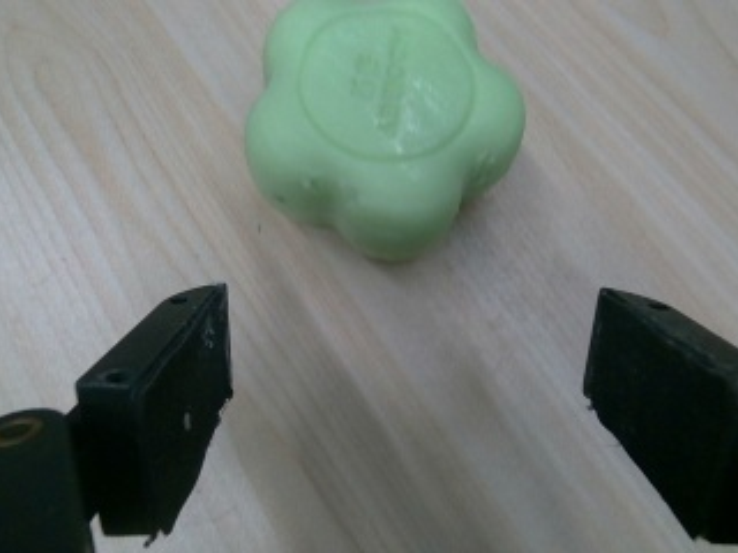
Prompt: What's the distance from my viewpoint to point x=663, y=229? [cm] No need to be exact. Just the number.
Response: 14

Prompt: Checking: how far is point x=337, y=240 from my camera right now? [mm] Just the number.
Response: 137

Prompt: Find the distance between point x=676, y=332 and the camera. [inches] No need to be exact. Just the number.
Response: 3

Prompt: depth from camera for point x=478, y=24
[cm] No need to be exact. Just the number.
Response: 15

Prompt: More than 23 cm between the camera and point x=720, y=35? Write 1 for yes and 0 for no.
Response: 0

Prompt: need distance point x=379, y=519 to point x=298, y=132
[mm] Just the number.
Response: 93

